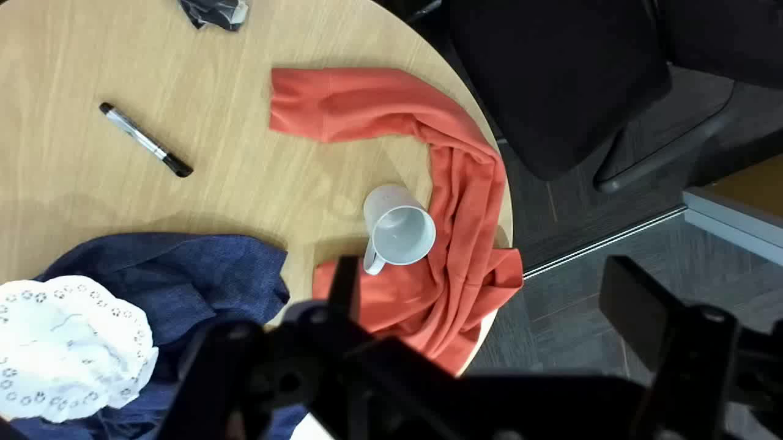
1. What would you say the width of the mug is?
approx. 10.2 cm
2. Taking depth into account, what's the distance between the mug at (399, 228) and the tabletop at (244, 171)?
approx. 25.1 cm
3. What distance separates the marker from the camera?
approx. 61.6 cm
